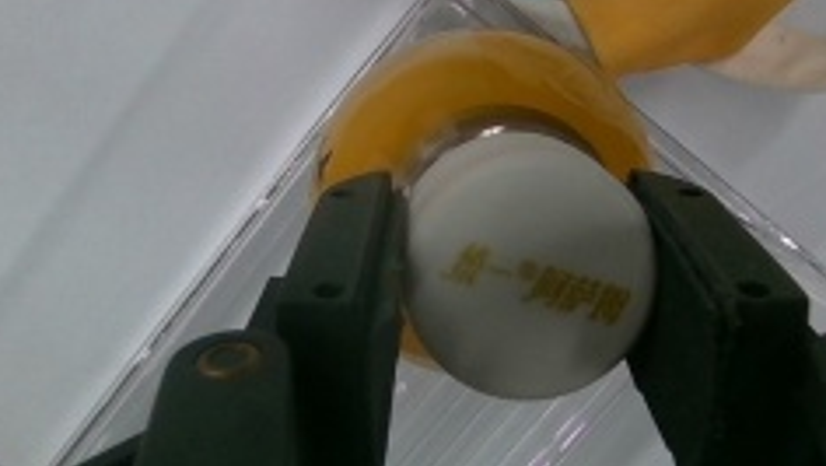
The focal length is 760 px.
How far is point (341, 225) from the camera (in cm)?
8.9
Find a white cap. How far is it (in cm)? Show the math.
Location: (526, 236)
Edge pixels: (530, 134), (530, 397)
Size in the image = 397 − 134 = 263 px
Actual size ≈ 3.1 cm
Depth = focal length × actual size / size in the image = 760 × 3.1 / 263 = 9.0 cm
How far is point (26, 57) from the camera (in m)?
0.260
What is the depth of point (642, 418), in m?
0.296
